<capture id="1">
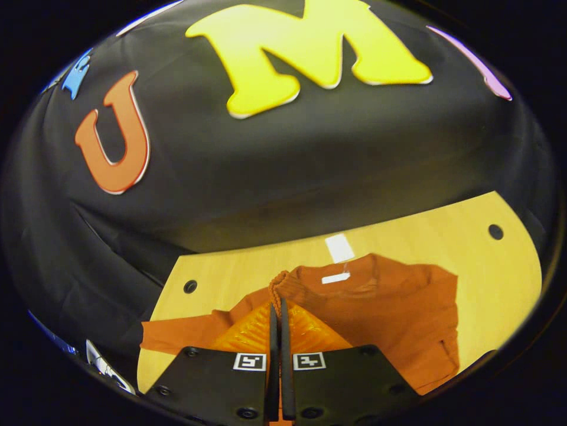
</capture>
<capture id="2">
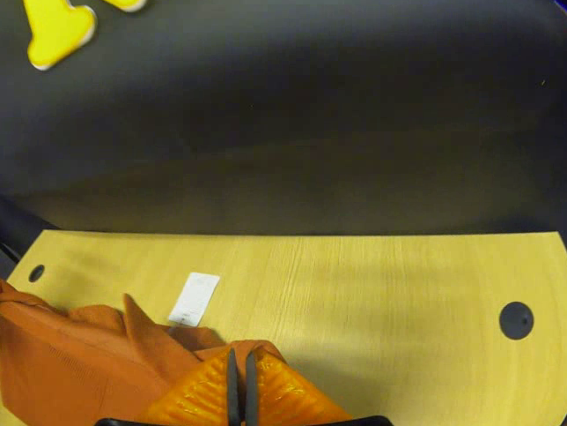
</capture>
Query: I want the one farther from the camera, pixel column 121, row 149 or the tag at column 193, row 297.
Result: The tag at column 193, row 297
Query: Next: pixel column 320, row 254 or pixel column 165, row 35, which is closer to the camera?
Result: Pixel column 165, row 35
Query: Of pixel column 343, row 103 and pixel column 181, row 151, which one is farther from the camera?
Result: Pixel column 181, row 151
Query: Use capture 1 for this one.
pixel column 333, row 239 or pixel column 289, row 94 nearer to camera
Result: Pixel column 289, row 94
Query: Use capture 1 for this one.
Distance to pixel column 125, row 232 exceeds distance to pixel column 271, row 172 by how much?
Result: Approximately 8.1 centimeters
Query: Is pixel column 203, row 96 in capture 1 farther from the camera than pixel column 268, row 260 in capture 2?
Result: Nope
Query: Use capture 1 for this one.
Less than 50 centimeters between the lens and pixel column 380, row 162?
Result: Yep
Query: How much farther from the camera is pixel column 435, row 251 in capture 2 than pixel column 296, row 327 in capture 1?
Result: 24.3 centimeters
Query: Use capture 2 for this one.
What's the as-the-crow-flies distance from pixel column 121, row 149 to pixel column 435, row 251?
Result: Approximately 39.4 centimeters
